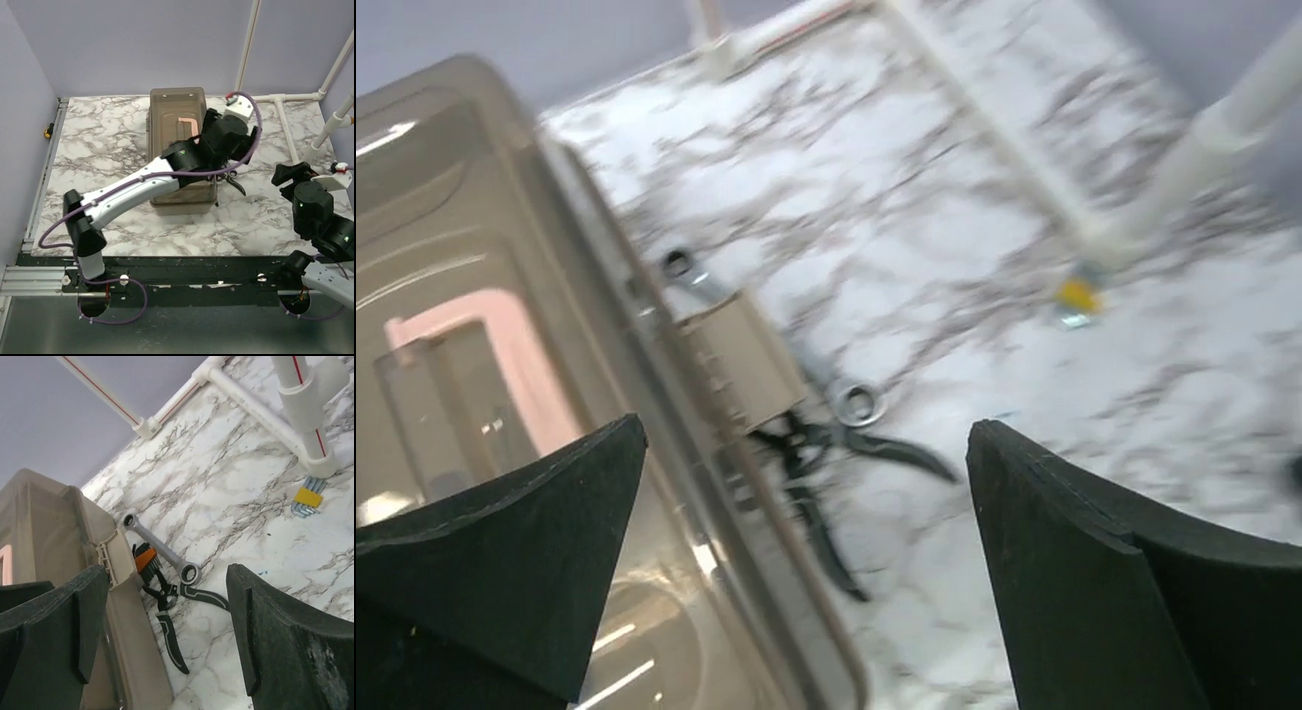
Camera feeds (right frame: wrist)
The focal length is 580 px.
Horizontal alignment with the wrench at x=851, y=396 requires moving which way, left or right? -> Right
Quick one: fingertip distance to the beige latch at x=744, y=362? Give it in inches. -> 9.4 inches
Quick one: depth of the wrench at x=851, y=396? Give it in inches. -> 18.4 inches
